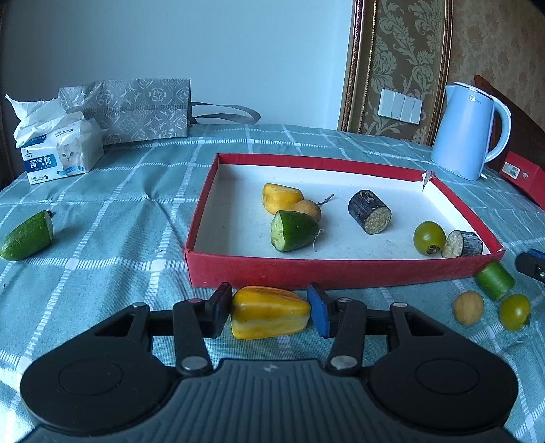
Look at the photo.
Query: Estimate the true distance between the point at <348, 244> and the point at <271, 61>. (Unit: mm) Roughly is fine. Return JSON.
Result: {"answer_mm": 615}
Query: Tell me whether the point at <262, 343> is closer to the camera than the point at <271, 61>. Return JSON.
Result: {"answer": true}
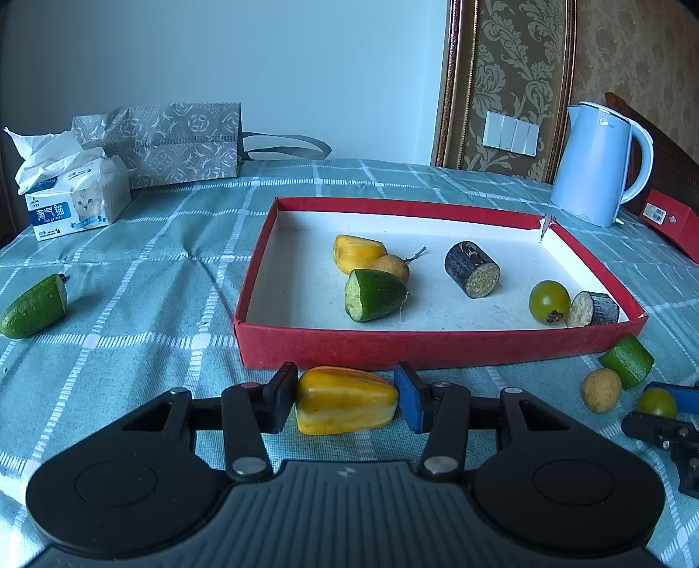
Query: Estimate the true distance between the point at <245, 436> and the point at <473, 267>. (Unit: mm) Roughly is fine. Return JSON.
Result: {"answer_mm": 206}
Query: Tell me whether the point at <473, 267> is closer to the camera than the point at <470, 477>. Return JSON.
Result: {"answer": false}
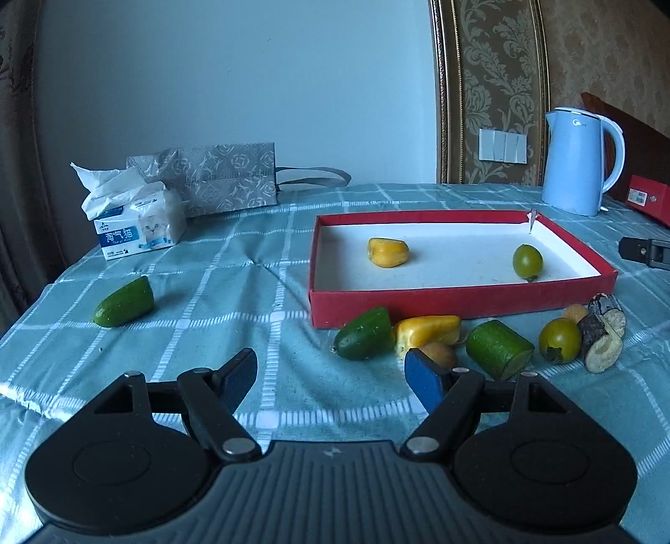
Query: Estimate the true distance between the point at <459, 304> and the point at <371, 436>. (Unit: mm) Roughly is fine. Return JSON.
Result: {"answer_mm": 125}
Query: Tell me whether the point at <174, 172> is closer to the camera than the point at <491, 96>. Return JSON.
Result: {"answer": true}
